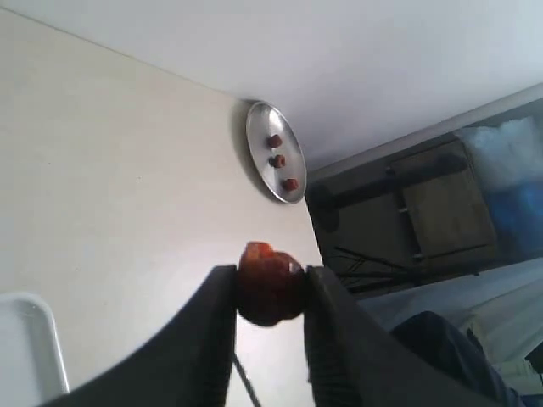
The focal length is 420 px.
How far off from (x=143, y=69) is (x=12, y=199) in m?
0.28

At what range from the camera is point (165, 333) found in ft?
0.26

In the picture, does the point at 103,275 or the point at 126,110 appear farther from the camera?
the point at 126,110

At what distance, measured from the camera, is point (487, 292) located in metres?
2.01

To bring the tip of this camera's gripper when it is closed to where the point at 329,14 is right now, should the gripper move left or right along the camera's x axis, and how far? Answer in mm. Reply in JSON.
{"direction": "right", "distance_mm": 84}

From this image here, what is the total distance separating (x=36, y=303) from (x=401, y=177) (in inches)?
97.22

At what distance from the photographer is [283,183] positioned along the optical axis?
0.81m

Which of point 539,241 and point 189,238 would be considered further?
point 539,241

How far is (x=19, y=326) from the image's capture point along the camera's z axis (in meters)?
0.34

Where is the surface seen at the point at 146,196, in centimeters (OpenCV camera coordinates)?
(-14.9, 1.5, 50.5)

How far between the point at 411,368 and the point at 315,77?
0.75 meters

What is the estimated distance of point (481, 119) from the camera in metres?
1.28

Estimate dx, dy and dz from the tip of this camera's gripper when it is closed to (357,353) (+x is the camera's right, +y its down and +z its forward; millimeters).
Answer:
(14, -2, -46)

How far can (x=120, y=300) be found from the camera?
0.43m

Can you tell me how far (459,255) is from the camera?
11.011 ft

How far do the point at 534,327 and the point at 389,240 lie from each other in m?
1.59

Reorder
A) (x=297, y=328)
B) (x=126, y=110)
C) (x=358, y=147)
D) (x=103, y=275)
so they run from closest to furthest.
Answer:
(x=103, y=275)
(x=126, y=110)
(x=297, y=328)
(x=358, y=147)

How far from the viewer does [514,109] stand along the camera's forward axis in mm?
1247

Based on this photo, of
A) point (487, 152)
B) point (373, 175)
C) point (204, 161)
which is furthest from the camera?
point (487, 152)

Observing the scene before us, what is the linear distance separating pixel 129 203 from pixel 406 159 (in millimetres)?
3306

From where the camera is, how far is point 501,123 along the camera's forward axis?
3.41m

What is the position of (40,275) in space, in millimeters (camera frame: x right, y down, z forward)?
(-201, 81, 370)

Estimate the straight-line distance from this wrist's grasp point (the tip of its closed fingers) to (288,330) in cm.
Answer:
57.7

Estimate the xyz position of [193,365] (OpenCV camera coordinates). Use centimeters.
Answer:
(-1.2, 3.0, 6.9)

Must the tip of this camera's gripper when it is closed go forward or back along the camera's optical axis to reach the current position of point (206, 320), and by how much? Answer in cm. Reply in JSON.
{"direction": "back", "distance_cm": 3.4}

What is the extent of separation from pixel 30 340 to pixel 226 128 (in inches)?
17.47

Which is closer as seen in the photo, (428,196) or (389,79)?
(389,79)
